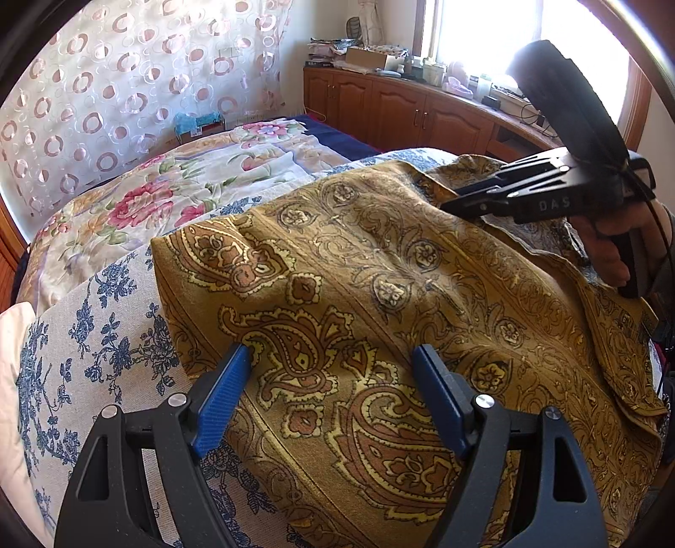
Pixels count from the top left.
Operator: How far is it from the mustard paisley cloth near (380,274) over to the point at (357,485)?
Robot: 94 mm.
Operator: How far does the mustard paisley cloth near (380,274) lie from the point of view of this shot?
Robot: 124 mm.
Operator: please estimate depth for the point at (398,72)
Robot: 1163 mm.
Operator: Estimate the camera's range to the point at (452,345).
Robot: 109 mm.
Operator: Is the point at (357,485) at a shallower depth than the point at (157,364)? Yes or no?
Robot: Yes.
